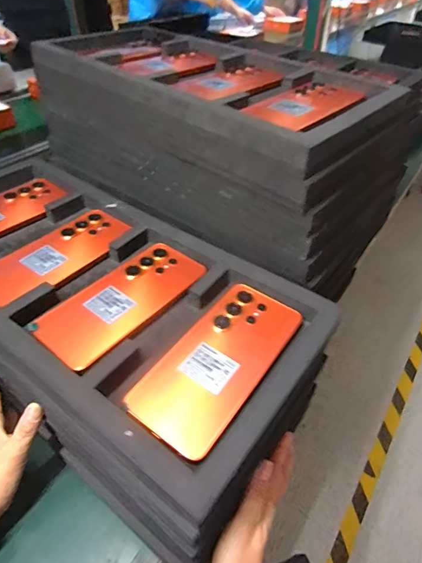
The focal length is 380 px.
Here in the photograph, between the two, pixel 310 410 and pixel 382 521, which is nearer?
pixel 382 521

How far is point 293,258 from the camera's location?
41.4 centimetres

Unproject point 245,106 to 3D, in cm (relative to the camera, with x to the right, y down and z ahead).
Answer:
(3.8, -19.5, 41.9)

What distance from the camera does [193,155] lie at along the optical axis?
437 millimetres

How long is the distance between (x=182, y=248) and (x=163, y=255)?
24 millimetres

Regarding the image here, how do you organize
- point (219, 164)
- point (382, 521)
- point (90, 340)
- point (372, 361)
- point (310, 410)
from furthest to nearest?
point (372, 361), point (310, 410), point (382, 521), point (219, 164), point (90, 340)

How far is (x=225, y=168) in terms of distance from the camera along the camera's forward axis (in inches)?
16.15

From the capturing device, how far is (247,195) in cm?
41.0

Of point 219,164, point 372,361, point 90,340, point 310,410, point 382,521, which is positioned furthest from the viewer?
point 372,361

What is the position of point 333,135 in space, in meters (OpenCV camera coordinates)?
(0.112, -0.134, 0.345)

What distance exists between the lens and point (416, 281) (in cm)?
162.8

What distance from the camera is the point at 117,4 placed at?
72.98 inches

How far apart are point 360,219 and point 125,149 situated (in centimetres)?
43.9

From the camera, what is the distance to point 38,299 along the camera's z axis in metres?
0.364

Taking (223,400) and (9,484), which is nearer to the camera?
(223,400)

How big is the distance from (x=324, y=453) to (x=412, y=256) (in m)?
1.086

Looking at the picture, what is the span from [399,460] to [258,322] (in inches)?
43.08

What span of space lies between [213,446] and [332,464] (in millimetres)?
1036

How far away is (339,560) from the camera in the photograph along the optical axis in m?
0.985

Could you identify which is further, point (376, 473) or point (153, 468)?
point (376, 473)

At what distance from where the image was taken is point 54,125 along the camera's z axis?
61.2cm

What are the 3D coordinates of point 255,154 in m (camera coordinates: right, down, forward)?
(0.043, -0.122, 0.362)

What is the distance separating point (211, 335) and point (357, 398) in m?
1.105
